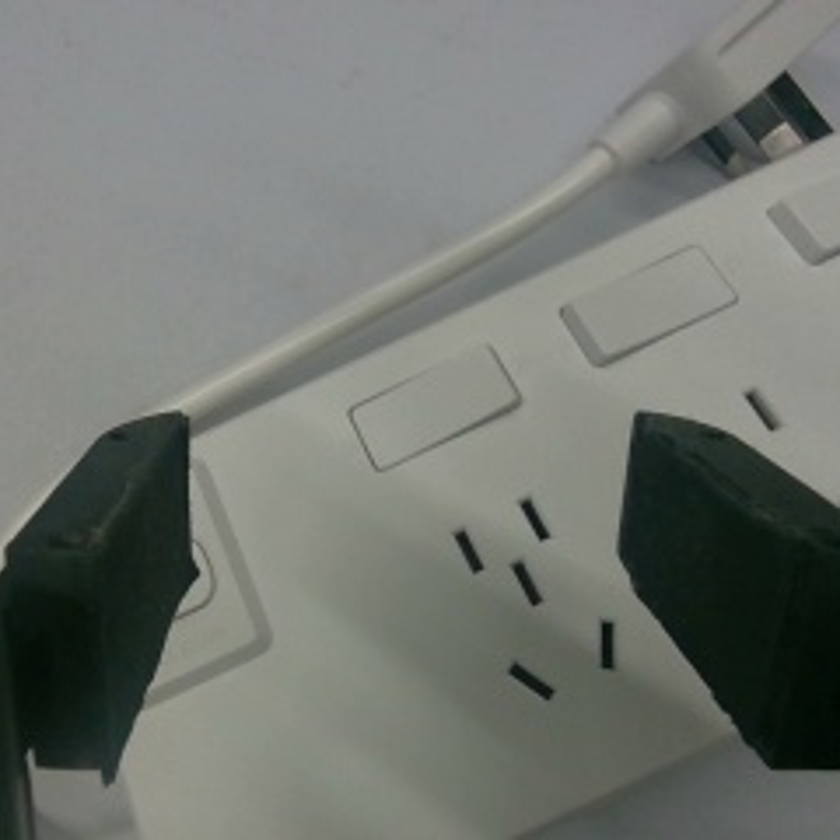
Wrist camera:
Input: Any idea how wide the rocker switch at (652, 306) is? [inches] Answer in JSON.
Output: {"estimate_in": 0.5}
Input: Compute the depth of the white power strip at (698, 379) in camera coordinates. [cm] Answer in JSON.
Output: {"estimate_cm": 13.6}
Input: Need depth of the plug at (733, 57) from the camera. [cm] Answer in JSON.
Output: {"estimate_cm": 14.6}
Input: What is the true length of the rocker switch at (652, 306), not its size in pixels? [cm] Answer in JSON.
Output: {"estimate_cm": 3.0}
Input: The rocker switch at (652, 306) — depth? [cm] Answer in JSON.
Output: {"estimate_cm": 14.0}
